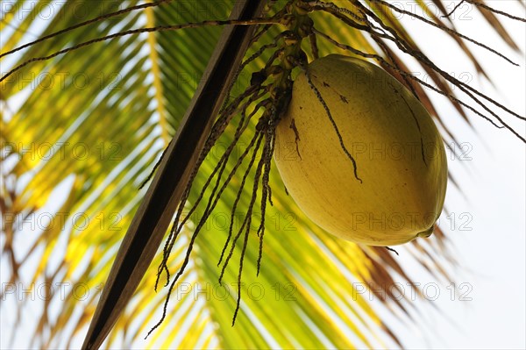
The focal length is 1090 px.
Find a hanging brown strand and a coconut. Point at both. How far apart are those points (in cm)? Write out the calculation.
Hanging brown strand: at (406, 75), depth ≈ 120.6 cm
Coconut: at (360, 154), depth ≈ 125.1 cm
Gap in the image plane ≈ 9.9 cm
Depth gap = 125.1 - 120.6 = 4.5 cm
Distance = sqrt(gap in the image plane^2 + depth gap^2) = sqrt(9.9^2 + 4.5^2) = 10.9 cm
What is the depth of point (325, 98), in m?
1.274
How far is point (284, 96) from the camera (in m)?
1.316
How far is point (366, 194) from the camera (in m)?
1.256
